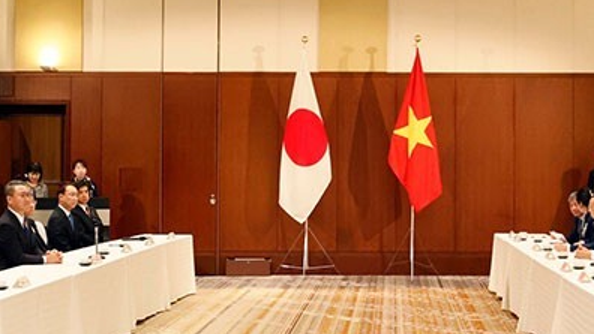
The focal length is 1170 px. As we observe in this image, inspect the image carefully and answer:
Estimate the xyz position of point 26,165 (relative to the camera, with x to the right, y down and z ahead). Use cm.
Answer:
(-334, -2, 1457)

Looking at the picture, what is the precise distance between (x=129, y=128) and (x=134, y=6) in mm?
1444

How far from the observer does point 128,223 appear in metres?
13.9

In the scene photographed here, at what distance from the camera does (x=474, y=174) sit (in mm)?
13731

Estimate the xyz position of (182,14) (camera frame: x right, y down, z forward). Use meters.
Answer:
(-1.36, -1.82, 13.85)

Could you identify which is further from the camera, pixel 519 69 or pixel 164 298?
pixel 519 69

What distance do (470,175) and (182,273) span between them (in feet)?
13.0

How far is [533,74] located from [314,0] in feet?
8.98

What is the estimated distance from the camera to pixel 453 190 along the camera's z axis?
13.7 meters

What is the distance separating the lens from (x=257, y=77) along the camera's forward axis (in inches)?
545

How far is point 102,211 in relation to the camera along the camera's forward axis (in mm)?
13289

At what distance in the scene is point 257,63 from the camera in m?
13.9

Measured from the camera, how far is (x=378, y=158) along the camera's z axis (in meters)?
13.8

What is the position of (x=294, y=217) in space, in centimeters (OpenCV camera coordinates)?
(-2, 58, 1335)

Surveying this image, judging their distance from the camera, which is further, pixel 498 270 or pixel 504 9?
pixel 504 9

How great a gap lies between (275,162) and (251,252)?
1.09 meters

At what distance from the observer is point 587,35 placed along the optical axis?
1368 centimetres

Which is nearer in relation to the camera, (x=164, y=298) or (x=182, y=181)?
(x=164, y=298)

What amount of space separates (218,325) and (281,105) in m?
4.62

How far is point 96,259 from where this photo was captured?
867cm

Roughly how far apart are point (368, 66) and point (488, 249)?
2.58 m
